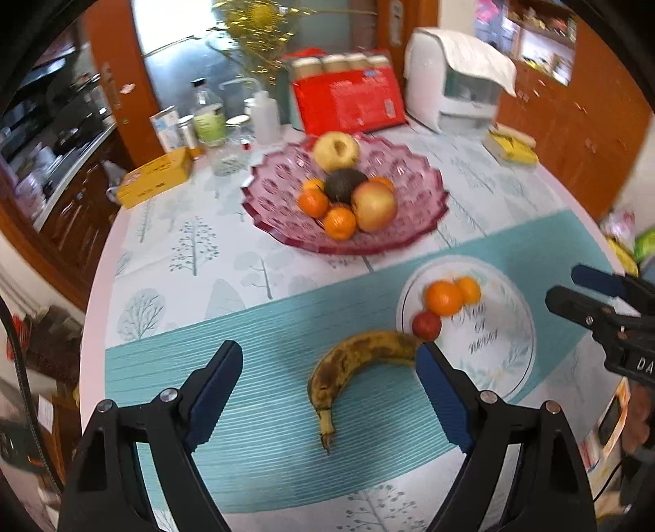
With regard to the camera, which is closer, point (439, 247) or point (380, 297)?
point (380, 297)

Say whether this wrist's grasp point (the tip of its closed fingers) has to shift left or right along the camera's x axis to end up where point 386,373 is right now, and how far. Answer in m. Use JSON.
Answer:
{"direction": "right", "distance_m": 0.063}

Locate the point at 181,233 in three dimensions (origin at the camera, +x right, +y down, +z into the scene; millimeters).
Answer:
(-242, -74, 371)

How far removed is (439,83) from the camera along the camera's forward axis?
0.412 metres

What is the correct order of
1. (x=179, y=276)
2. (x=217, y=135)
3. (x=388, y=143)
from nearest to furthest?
(x=179, y=276), (x=388, y=143), (x=217, y=135)

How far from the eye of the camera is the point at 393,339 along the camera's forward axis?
0.763 ft

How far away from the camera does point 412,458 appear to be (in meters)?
0.190

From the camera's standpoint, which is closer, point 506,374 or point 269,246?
point 506,374

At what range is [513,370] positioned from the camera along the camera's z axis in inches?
8.89

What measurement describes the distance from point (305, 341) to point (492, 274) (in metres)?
0.270

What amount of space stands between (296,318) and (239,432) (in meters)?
0.144

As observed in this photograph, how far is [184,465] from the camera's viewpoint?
4.3 centimetres

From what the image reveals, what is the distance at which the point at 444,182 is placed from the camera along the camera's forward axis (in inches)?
16.39

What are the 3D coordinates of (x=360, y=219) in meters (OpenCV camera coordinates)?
(0.043, -0.072, 0.305)

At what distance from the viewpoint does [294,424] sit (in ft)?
0.713

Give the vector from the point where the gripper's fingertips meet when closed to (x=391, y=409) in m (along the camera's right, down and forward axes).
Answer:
(0.066, 0.097, 0.090)

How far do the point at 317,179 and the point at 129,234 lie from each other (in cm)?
38.5

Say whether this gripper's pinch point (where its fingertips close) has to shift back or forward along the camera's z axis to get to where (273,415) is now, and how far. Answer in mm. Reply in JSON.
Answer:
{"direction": "forward", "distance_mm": 92}

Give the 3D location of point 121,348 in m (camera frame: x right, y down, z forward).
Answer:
(-0.290, 0.100, 0.259)

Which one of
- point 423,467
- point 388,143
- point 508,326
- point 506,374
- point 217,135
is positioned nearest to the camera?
point 423,467

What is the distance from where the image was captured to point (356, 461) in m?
0.194

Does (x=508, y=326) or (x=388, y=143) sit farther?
(x=388, y=143)

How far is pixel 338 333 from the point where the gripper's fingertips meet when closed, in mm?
142

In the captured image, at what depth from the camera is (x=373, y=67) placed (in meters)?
0.424

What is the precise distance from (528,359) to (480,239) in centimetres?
19.7

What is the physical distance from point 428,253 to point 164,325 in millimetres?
370

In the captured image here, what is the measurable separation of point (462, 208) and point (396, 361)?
0.974ft
